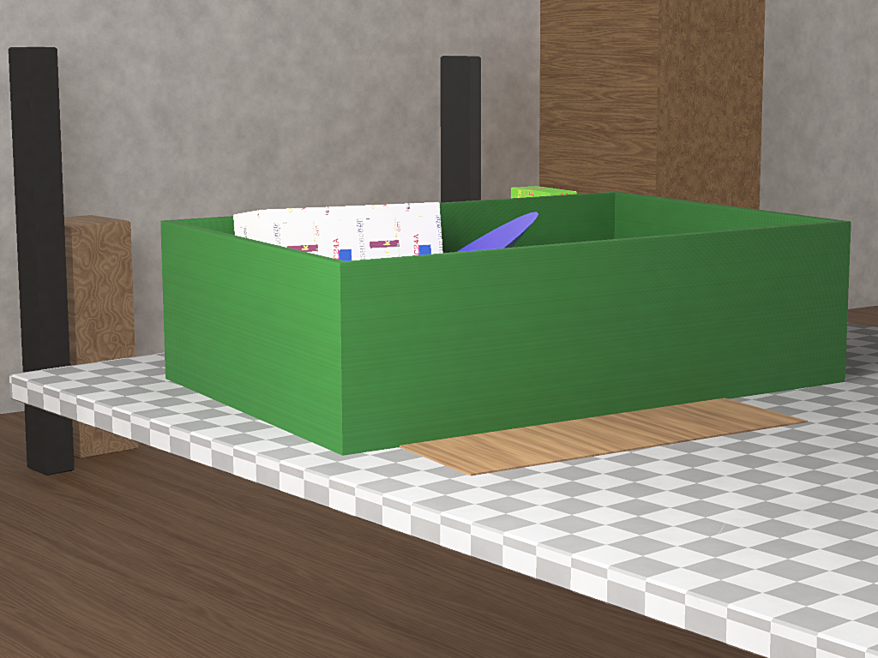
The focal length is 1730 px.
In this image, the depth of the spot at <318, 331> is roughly 1.53 m.
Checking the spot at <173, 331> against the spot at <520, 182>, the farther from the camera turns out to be the spot at <520, 182>.
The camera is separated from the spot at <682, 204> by 2.01 m.
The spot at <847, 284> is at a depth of 1.81 m.
